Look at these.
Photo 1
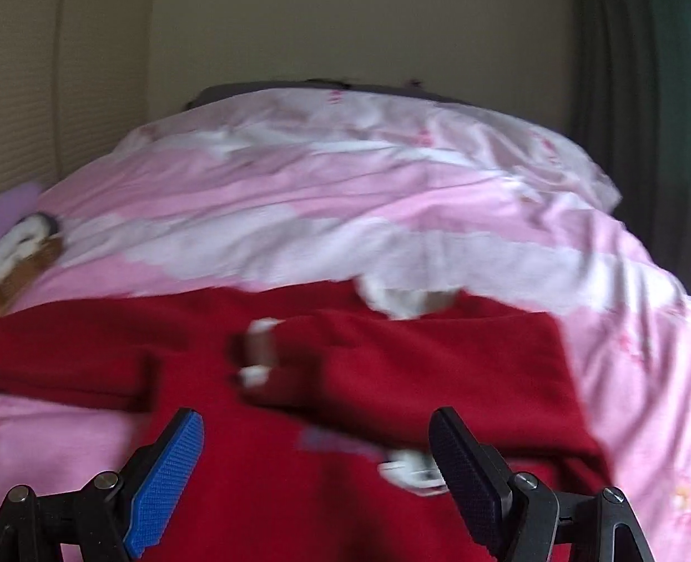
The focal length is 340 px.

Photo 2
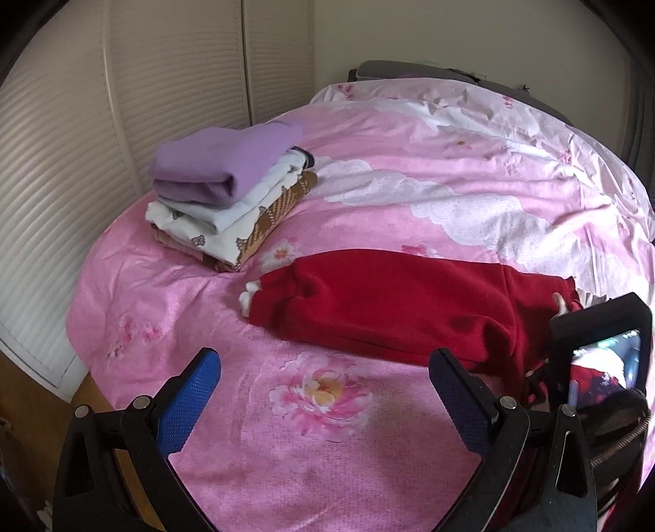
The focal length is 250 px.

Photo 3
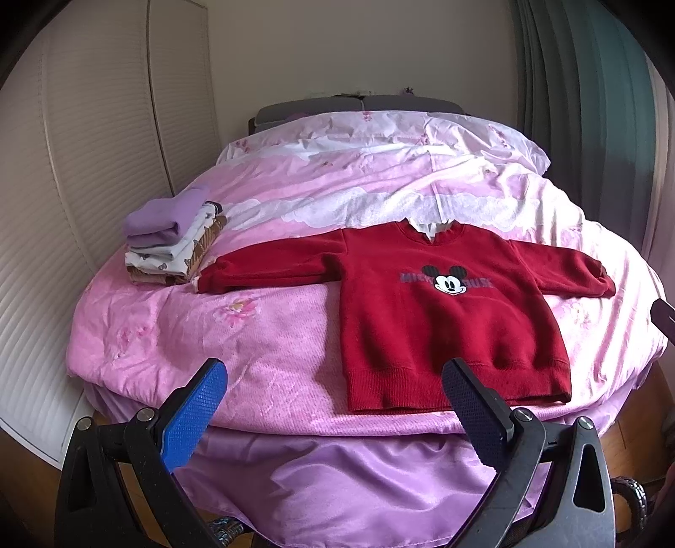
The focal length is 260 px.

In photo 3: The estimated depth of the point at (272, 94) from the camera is 1844 millimetres.
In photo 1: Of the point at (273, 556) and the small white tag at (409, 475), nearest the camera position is the point at (273, 556).
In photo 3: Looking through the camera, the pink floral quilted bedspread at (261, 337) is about 348 millimetres away.
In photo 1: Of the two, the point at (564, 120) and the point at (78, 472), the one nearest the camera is the point at (78, 472).
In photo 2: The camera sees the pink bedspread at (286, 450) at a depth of 163 millimetres.
